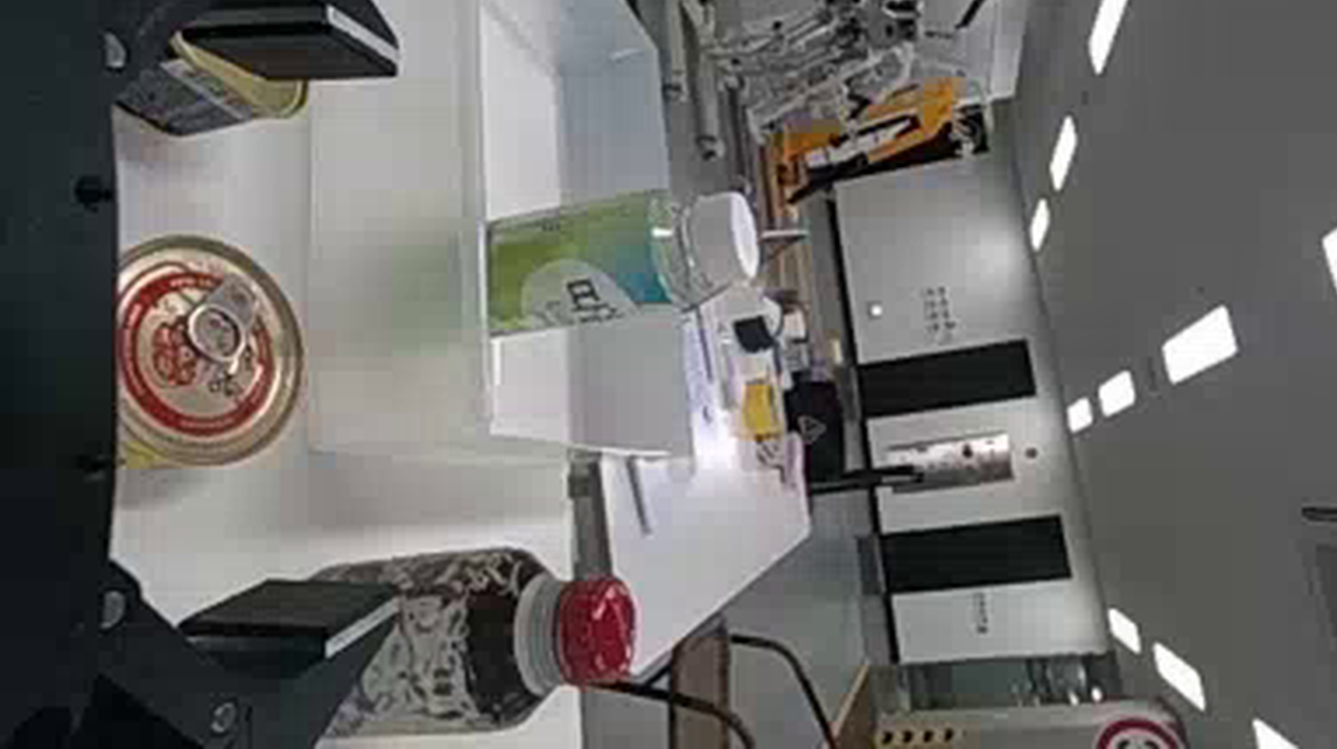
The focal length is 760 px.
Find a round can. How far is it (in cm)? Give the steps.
Pixel: (208, 348)
Opposite edges: (210, 243), (210, 463)
Apparent size = 463 − 243 = 220 px
Real size ≈ 7.6 cm
Distance = focal length × real size ÷ apparent size = 760 × 7.6 ÷ 220 = 26.3 cm
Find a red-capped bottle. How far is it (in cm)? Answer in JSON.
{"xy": [470, 635], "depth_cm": 27.0}
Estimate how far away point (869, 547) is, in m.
9.124
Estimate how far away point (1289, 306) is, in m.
3.511
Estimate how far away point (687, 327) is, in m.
1.200
